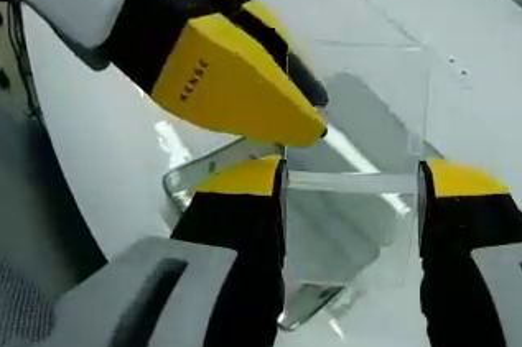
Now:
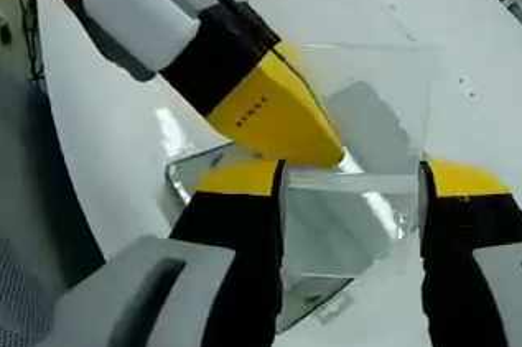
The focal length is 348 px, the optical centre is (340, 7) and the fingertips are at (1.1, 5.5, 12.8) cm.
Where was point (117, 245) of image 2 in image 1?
[119, 248]
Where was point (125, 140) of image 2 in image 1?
[120, 150]
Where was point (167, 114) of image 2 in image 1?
[166, 128]
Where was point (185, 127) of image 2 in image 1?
[182, 139]
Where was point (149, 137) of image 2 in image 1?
[145, 149]
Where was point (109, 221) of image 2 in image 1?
[111, 229]
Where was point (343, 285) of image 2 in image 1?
[350, 276]
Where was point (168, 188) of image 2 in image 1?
[170, 199]
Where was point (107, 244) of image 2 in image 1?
[111, 250]
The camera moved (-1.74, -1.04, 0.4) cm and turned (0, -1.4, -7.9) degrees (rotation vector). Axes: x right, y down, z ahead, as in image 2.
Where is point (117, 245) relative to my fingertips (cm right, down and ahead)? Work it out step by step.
In image 1: (119, 248)
Lens distortion: too large to triangulate
Estimated depth ≈ 18.9 cm
Right of the camera ≈ -18.3 cm
Down from the camera ≈ 19.6 cm
From the fingertips = (right, down, depth) − fingertips = (-18.3, 19.6, 18.9) − (1.1, 5.5, 12.8) = (-19.4, 14.1, 6.1) cm
Is that point where the fingertips would close? no
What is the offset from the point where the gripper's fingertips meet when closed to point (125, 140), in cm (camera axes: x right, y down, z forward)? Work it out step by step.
In image 1: (120, 150)
Lens distortion: too large to triangulate
Estimated depth ≈ 26.5 cm
Right of the camera ≈ -20.3 cm
Down from the camera ≈ 12.6 cm
From the fingertips = (right, down, depth) − fingertips = (-20.3, 12.6, 26.5) − (1.1, 5.5, 12.8) = (-21.4, 7.1, 13.7) cm
Is that point where the fingertips would close? no
